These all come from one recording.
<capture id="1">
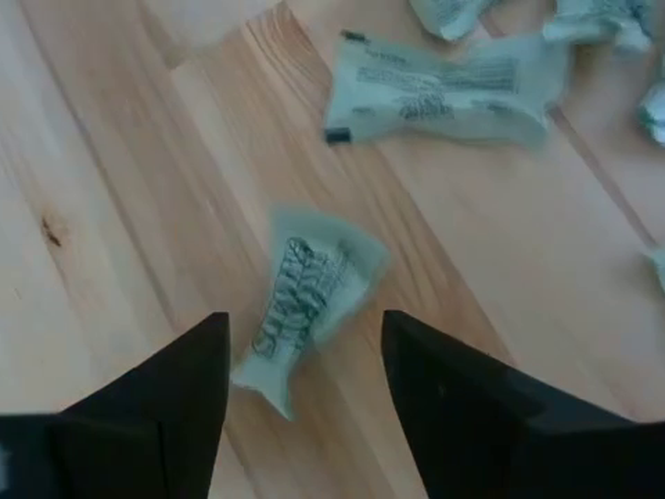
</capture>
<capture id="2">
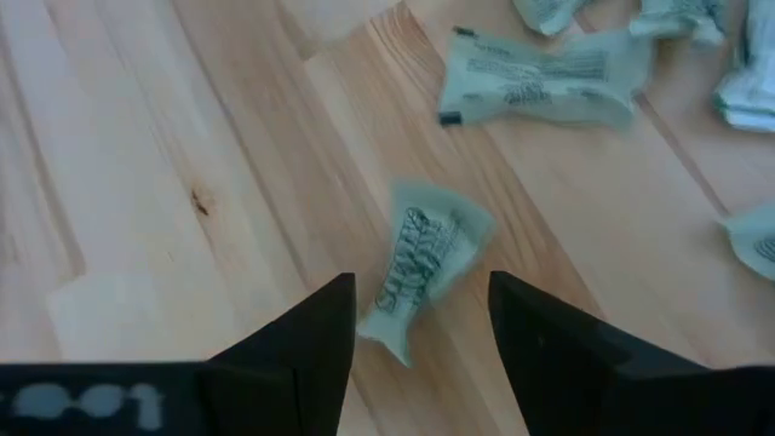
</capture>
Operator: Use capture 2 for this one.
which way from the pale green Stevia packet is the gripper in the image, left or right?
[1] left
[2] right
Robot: [1]
